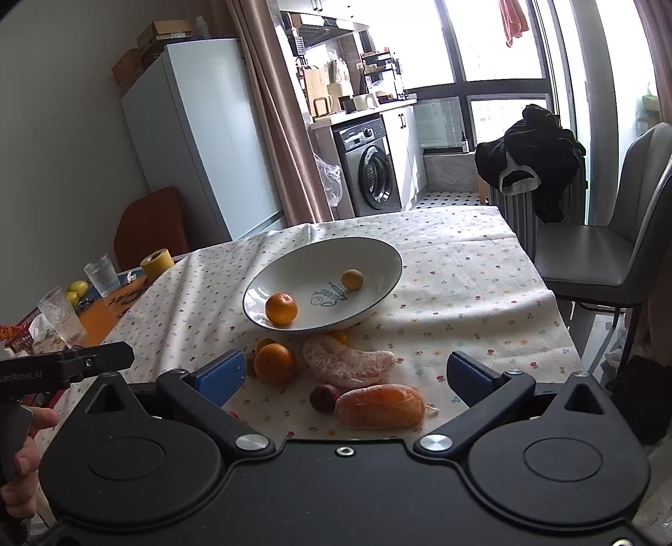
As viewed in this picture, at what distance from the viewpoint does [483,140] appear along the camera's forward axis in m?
2.468

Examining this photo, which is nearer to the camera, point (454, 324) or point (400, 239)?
point (454, 324)

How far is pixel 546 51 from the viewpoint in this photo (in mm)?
1560

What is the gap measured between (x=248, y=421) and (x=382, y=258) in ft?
0.861

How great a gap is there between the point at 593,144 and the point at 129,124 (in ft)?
6.645

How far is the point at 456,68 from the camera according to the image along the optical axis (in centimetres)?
215.6

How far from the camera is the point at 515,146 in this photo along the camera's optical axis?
0.992m

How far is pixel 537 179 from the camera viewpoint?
0.965 meters

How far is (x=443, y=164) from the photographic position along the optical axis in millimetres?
2670

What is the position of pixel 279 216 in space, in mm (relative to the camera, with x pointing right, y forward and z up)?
(-299, 1403, 280)

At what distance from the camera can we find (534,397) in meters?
0.074

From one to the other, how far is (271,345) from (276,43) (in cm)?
142.1

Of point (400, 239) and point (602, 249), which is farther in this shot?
point (602, 249)

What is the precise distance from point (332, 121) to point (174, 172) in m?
0.896

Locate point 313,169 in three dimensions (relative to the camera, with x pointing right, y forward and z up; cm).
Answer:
(-14.7, 143.9, 51.7)

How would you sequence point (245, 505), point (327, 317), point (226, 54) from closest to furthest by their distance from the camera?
point (245, 505), point (327, 317), point (226, 54)

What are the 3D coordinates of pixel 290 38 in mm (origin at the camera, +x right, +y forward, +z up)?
(-308, 1373, 1344)

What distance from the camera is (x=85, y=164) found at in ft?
3.299

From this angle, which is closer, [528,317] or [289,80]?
[528,317]

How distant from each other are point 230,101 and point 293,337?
1.154 meters

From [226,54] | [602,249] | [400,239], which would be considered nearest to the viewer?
[400,239]

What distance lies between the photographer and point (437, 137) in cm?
269.0

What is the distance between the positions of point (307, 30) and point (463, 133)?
1.646 m
